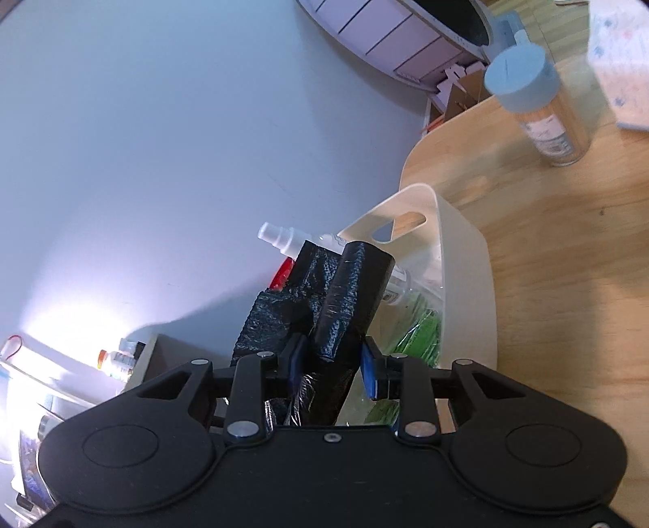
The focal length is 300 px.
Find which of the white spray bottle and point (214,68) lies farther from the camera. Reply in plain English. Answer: Comparing the white spray bottle with point (214,68), the object at greater depth is point (214,68).
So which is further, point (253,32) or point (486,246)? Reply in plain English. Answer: From the camera's viewpoint, the farther of point (253,32) and point (486,246) is point (253,32).
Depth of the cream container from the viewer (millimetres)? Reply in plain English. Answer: Looking through the camera, the cream container is about 159 millimetres away.
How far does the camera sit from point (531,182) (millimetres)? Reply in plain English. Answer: The distance between the lens and point (531,182) is 176 millimetres.
